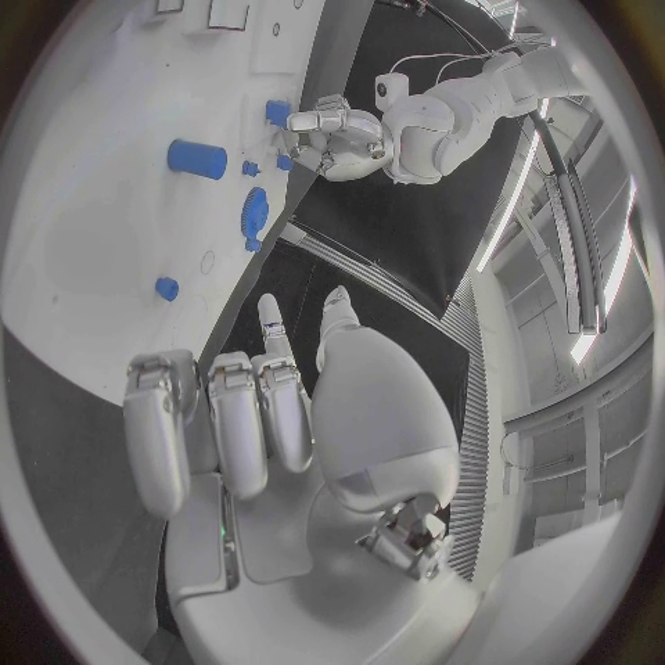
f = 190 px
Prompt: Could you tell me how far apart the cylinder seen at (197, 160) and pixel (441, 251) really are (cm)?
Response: 132.5 cm

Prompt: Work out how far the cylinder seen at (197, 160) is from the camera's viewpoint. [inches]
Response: 3.1 in

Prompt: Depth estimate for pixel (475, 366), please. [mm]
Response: 1338 mm

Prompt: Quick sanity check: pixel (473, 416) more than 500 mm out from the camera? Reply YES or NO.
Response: YES

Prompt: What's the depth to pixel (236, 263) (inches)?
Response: 10.2 in

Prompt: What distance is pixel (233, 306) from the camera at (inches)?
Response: 12.1 in

